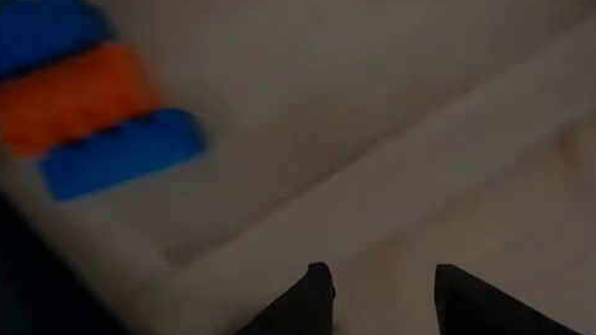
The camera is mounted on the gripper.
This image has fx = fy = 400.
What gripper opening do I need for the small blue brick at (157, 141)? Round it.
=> 0.02 m
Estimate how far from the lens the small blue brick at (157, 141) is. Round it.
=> 0.17 m
